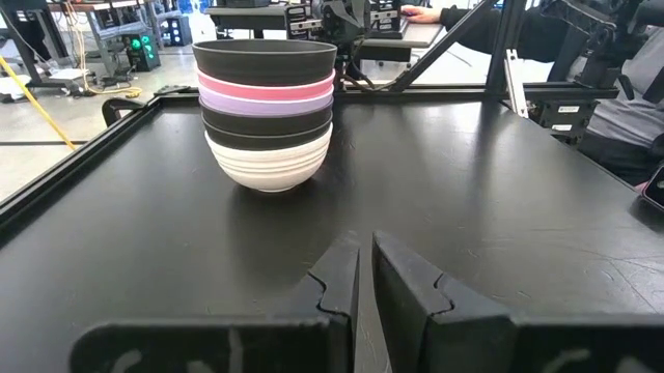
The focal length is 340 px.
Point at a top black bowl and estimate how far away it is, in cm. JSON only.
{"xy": [252, 62], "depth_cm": 30.0}
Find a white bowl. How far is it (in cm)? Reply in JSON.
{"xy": [268, 170], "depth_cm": 34.8}
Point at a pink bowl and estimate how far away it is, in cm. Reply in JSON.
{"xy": [254, 92], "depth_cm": 31.1}
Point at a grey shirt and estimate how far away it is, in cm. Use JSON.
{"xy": [628, 120], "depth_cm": 74.9}
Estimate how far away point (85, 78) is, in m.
3.65
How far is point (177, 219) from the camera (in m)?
0.37
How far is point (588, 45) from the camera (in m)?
0.73
